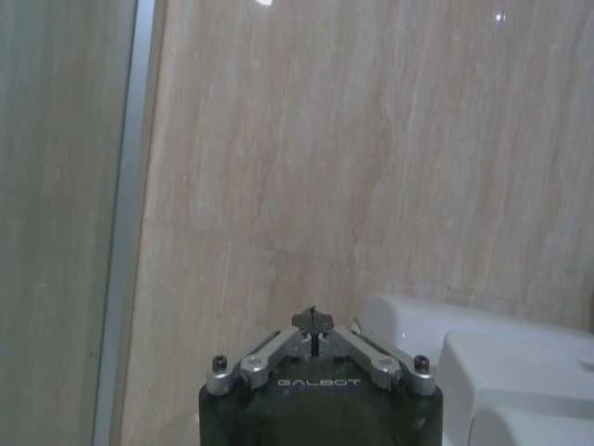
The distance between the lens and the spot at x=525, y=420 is 0.247 m.
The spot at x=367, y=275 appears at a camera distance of 0.550 m.
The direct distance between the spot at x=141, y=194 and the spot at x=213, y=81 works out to 0.169 m.
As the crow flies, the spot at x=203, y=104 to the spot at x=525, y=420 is 0.473 m.
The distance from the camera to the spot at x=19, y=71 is 0.398 m.
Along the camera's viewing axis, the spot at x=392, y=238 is 0.552 m out.
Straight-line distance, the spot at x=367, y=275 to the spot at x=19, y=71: 0.560 m.
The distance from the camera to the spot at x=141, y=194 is 0.453 m.
